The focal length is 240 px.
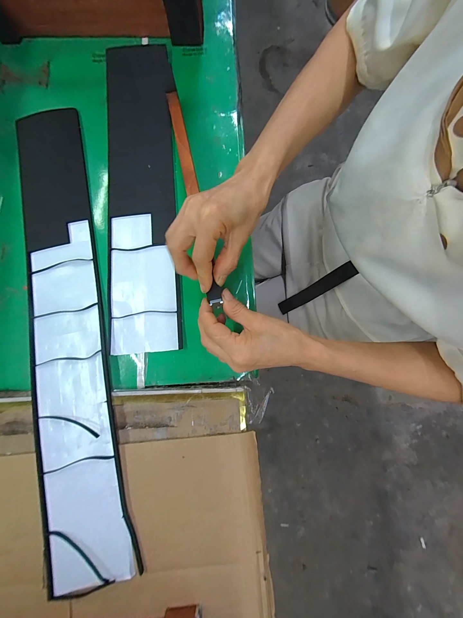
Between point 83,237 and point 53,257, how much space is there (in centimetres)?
4.9

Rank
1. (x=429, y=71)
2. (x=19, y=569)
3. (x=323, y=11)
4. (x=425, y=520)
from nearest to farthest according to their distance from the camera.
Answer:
(x=429, y=71)
(x=19, y=569)
(x=425, y=520)
(x=323, y=11)

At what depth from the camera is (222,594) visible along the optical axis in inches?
10.69

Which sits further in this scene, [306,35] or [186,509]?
[306,35]

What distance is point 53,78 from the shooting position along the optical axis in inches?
15.86

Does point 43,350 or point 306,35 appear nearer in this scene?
point 43,350

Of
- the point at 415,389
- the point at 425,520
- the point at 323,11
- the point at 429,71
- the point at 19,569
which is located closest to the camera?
the point at 429,71

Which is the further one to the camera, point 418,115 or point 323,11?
point 323,11

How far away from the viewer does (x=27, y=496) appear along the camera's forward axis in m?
0.295

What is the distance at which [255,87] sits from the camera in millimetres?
1176

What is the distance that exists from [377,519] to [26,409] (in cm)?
115.0

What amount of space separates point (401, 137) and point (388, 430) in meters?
1.071

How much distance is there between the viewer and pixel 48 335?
32.3cm

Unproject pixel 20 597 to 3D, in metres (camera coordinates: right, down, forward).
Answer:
(-0.238, 0.326, 0.275)

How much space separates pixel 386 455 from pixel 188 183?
3.714 feet

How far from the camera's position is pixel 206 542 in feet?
0.923

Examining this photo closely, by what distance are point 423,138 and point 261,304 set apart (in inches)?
14.14

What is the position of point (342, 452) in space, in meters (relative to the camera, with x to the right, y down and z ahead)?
(0.415, 0.534, 0.907)

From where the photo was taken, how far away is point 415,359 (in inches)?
9.91

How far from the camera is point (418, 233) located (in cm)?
18.3

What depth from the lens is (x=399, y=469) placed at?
905 mm

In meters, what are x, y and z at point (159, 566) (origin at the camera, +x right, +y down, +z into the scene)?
(-0.082, 0.296, 0.280)

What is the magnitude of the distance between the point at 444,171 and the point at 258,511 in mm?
374
